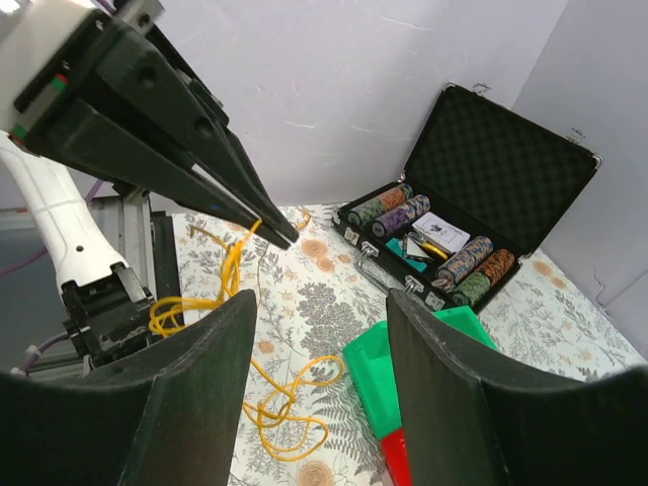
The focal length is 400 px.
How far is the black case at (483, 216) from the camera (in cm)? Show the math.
Physical size ≈ 29.2 cm
Edges: (411, 154), (526, 254)
Size in pixels = √((526 - 411)² + (254 - 154)²) = 152 px
Depth = focal length · physical size / size in pixels = 400 · 29.2 / 152 = 76.8 cm
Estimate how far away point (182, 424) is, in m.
0.08
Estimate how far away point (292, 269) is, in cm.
64.5
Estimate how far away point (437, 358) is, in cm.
8.5
